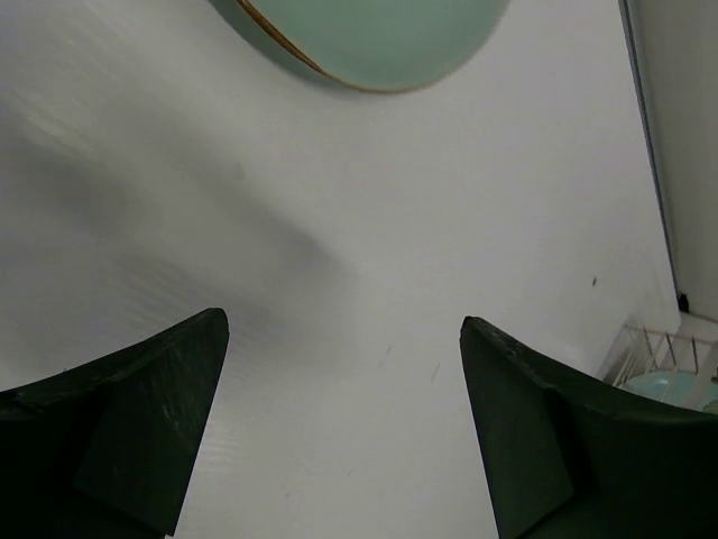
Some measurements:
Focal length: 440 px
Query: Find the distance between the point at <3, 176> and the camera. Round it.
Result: 13 cm
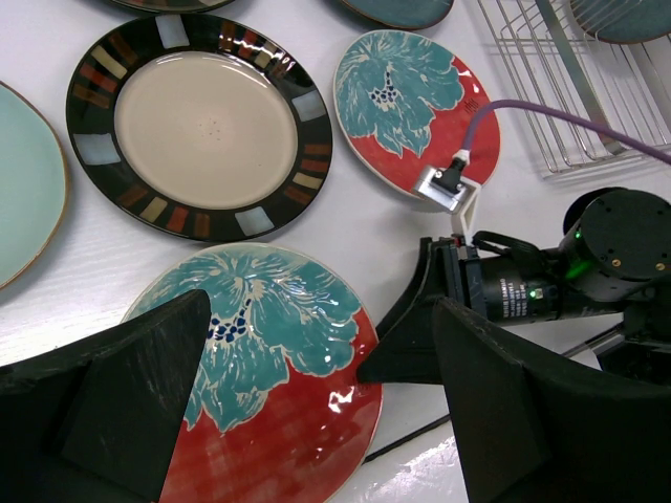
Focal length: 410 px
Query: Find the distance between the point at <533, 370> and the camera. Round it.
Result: 8 cm
